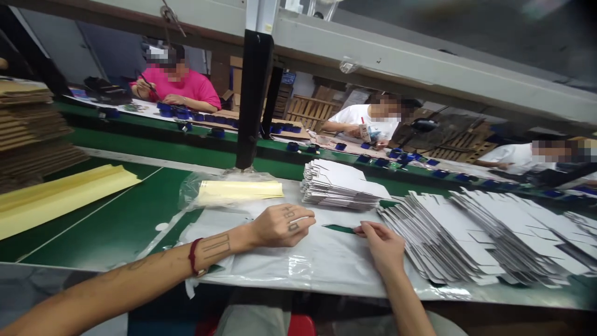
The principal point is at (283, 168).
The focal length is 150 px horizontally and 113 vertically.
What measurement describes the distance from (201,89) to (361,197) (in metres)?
1.305

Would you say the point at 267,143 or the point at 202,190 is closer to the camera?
the point at 202,190

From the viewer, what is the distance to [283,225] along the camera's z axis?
22.5 cm

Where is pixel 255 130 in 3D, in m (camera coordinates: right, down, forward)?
(-0.065, -0.119, 0.343)

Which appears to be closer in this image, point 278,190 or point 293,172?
point 278,190

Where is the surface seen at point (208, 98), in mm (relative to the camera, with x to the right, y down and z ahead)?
(-544, -679, 1062)

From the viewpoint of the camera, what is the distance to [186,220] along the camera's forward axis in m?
0.312

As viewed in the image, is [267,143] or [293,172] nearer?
[293,172]

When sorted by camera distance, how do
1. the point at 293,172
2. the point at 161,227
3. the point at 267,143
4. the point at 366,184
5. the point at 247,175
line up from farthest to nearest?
1. the point at 267,143
2. the point at 293,172
3. the point at 247,175
4. the point at 366,184
5. the point at 161,227

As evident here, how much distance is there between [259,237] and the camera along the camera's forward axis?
23.9cm

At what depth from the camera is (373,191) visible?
356 millimetres

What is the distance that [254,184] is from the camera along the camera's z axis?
1.341 ft

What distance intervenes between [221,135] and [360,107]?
98.4cm

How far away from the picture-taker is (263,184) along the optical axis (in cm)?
41.8

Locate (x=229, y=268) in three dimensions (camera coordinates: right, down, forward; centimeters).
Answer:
(-9.3, 22.8, 25.3)

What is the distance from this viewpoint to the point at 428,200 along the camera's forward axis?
1.262ft

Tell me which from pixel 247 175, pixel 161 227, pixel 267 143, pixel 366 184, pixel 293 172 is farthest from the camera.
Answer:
pixel 267 143

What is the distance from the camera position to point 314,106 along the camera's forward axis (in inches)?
116.00

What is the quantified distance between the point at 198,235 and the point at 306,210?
0.722ft

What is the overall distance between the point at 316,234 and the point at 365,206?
169mm

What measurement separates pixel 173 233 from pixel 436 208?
604 mm

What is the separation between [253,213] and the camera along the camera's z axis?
350 mm

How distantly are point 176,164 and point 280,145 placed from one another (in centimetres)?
47.8
